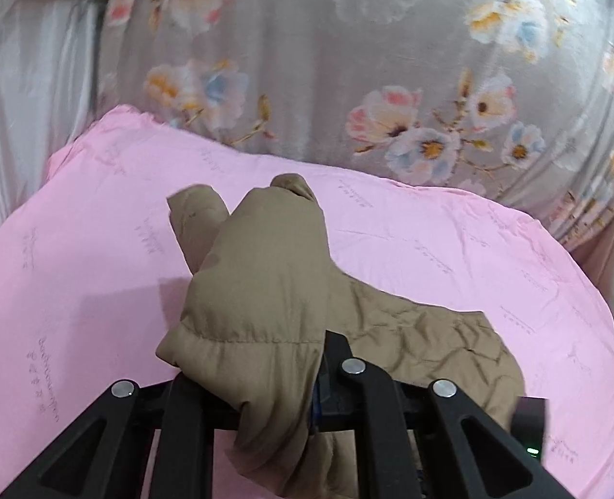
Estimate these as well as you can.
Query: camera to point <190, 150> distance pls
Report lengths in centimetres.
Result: Roughly 62 centimetres
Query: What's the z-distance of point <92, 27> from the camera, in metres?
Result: Roughly 0.38 metres
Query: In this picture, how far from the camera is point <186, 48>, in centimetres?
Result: Roughly 55 centimetres
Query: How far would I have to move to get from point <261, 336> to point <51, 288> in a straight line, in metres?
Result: Roughly 0.40 metres
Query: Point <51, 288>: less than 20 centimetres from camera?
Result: No
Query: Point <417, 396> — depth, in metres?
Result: Roughly 0.08 metres
